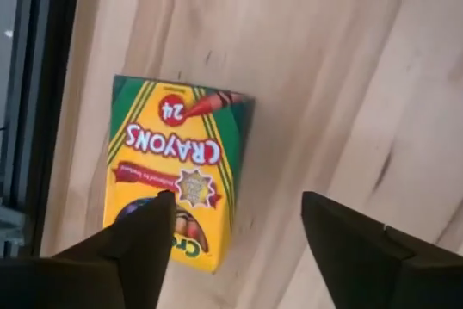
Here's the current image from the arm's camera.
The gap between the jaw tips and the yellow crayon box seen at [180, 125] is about six centimetres.
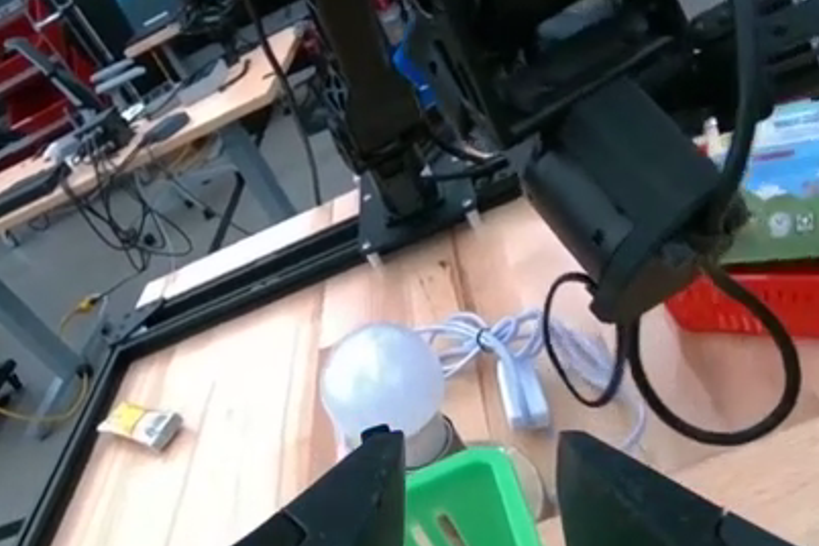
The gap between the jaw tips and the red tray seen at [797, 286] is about thirty-two centimetres.
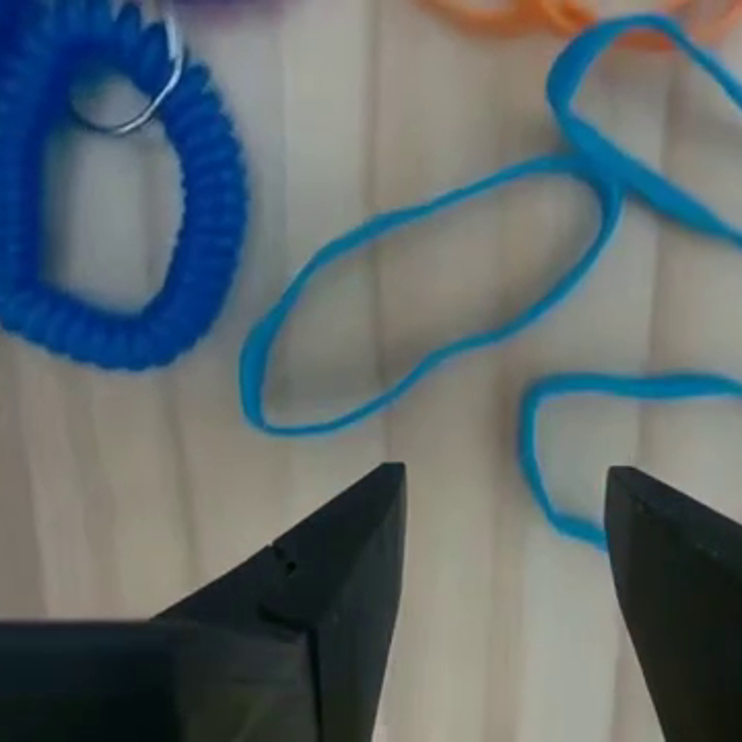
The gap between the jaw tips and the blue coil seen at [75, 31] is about ten centimetres.
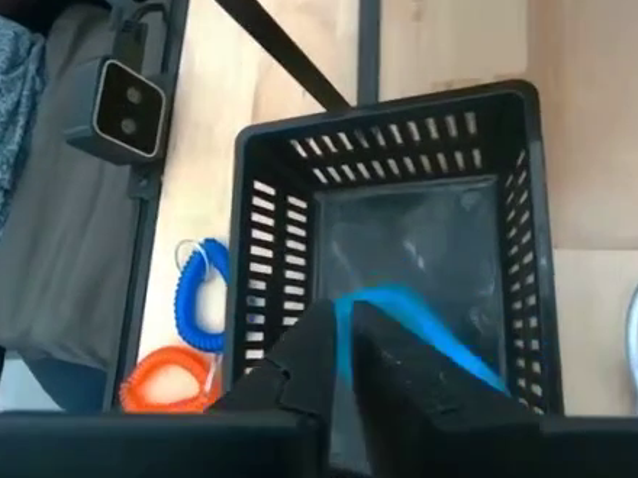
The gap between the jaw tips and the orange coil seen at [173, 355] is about seventeen centimetres.
